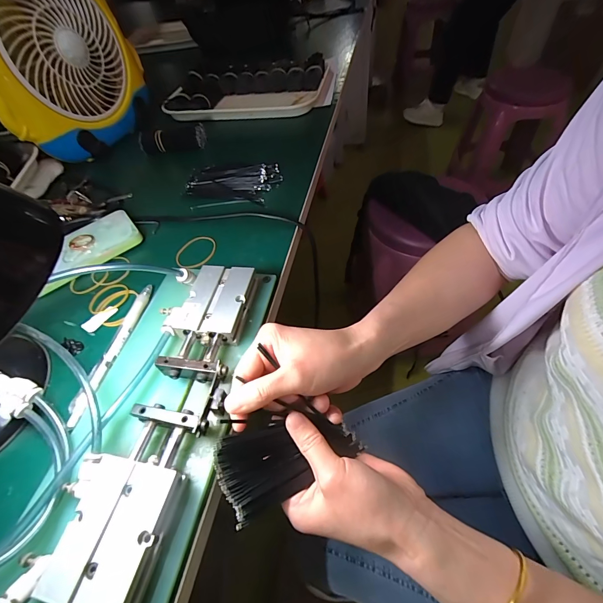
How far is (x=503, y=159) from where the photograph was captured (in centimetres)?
154.2

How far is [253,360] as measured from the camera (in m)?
0.245

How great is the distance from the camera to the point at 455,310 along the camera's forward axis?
0.310 m

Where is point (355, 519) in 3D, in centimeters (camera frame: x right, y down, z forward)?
(3.3, 13.2, 20.0)

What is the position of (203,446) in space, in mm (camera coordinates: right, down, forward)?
(-70, 104, 237)

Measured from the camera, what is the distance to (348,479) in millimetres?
207

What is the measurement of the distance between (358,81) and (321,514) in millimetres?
1601

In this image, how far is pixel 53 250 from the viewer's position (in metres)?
0.165

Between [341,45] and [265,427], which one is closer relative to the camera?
[265,427]

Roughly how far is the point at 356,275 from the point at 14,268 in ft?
2.947

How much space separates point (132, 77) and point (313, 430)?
0.676m

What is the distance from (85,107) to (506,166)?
1.654m

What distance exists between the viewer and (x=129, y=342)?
0.306 meters

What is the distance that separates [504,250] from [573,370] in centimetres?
12.0

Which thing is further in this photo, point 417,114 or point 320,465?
point 417,114

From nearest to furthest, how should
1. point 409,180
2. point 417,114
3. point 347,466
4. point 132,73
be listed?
point 347,466 → point 132,73 → point 409,180 → point 417,114

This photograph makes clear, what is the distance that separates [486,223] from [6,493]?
0.452 meters

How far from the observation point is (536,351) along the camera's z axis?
1.201 feet

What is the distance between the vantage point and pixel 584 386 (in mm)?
212

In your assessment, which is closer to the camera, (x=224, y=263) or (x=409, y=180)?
(x=224, y=263)

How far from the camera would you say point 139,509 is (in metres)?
0.200

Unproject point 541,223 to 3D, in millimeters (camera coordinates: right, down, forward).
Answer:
(190, -62, 262)

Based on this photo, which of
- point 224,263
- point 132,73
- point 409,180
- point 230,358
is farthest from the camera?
point 409,180
